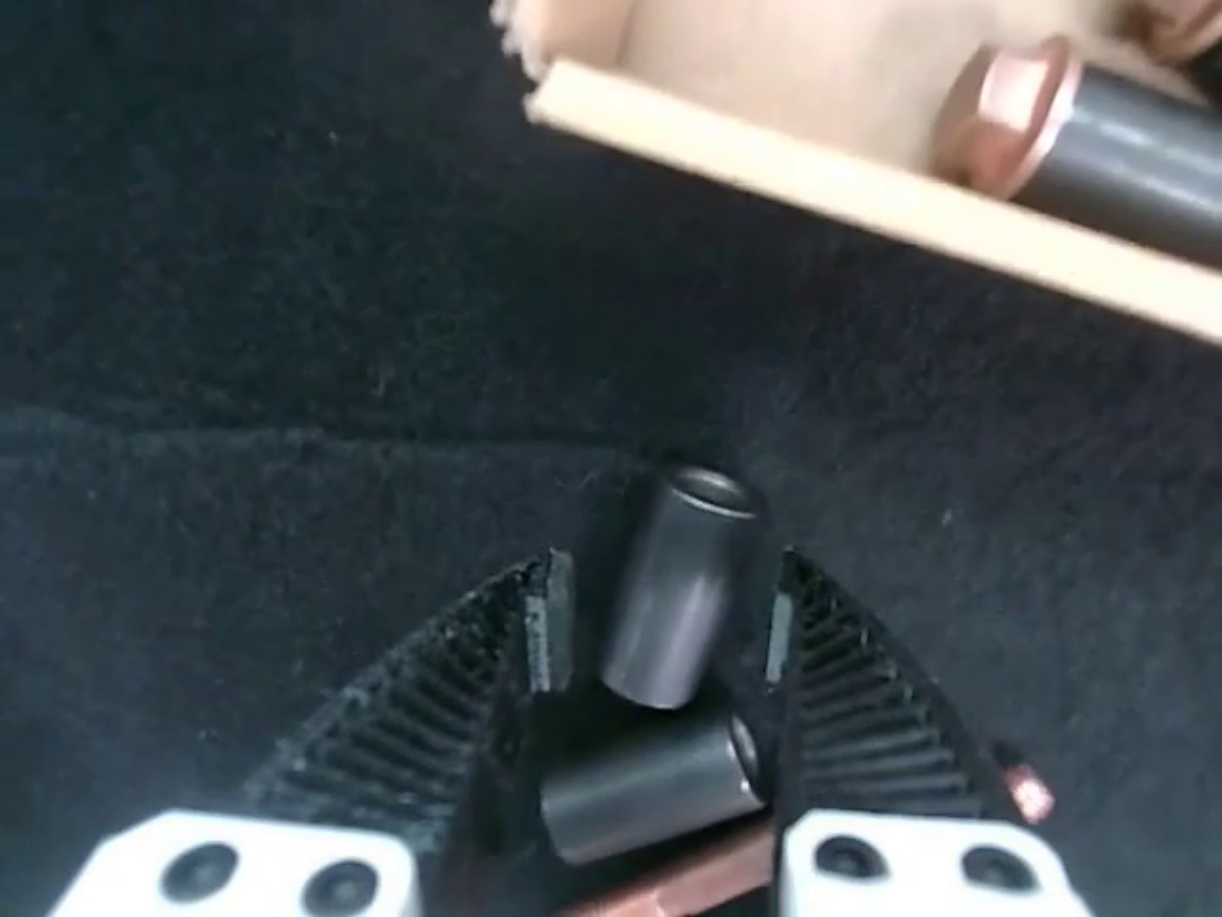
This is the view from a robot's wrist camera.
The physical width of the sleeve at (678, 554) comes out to 0.7 inches.
